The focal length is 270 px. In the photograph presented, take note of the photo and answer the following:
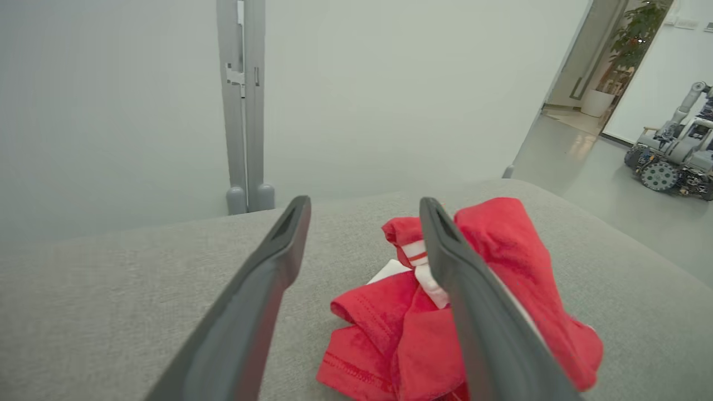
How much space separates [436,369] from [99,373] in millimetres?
220

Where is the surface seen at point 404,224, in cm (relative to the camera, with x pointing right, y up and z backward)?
(4.1, -2.7, -22.7)

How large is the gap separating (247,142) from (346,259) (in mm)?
401

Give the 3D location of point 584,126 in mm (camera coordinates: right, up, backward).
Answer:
(2990, 850, -3457)

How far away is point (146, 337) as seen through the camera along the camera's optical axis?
0.649ft

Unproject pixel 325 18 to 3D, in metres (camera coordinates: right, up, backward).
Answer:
(-0.057, 0.338, -0.524)

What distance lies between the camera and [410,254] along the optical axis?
0.718 ft

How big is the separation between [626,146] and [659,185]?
4.333 ft

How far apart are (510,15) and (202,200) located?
35.74 inches

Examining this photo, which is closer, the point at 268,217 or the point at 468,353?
the point at 468,353

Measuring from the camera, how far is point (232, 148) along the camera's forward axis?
57.5cm

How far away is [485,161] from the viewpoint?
993mm

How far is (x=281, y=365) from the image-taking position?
0.651ft

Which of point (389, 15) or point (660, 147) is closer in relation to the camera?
point (389, 15)

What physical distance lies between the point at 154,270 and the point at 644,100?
14.010ft

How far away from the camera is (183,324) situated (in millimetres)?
211

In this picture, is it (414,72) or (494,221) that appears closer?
(494,221)

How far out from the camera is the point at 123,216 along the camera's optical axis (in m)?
0.543

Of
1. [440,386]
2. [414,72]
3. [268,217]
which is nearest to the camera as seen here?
[440,386]

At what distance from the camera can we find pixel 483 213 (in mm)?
189

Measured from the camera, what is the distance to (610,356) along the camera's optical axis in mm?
252

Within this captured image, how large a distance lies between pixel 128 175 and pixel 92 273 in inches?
13.69

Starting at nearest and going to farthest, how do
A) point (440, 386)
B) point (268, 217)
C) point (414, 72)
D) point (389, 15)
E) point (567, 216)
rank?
point (440, 386), point (268, 217), point (567, 216), point (389, 15), point (414, 72)
